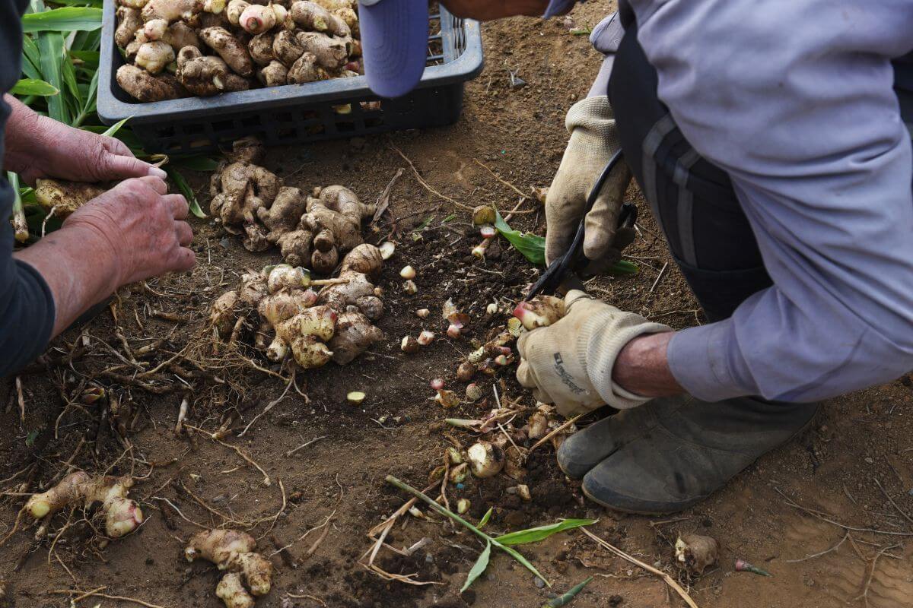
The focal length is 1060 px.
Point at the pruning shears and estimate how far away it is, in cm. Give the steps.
Pixel: (575, 251)
Opposite edges: (529, 299), (621, 151)
Size in the image = √((621 − 529)² + (299 − 151)²) = 174 px
Physical size ≈ 18.7 cm
Depth = focal length × physical size / size in the image = 1060 × 18.7 / 174 = 113.9 cm
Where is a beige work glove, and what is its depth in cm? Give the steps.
Pixel: (580, 184)
Opposite edges: (587, 272), (593, 96)
Size in the image = √((593 − 587)² + (272 − 96)²) = 176 px
Physical size ≈ 19.2 cm
Depth = focal length × physical size / size in the image = 1060 × 19.2 / 176 = 115.6 cm
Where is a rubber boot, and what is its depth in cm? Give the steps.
Pixel: (676, 449)
Opposite edges: (569, 475), (813, 415)
Size in the image = √((813 − 569)² + (475 − 415)²) = 251 px
Physical size ≈ 25.7 cm
Depth = focal length × physical size / size in the image = 1060 × 25.7 / 251 = 108.5 cm
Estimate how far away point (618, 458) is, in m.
1.087
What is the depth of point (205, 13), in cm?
135.3
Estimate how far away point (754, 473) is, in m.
1.108
